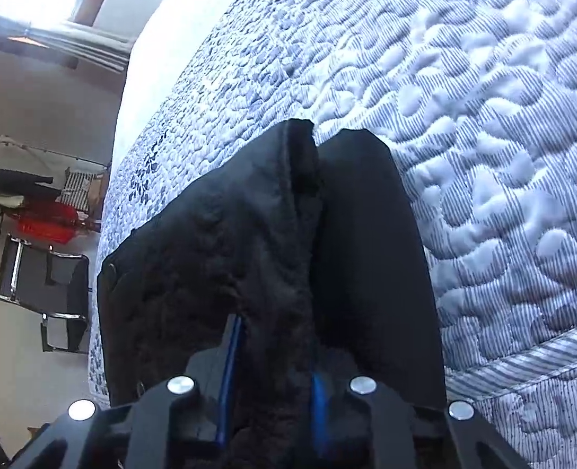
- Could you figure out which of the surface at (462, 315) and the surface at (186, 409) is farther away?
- The surface at (462, 315).
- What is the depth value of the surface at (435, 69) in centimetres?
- 14.7cm.
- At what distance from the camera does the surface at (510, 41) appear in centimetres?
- 11.1cm.
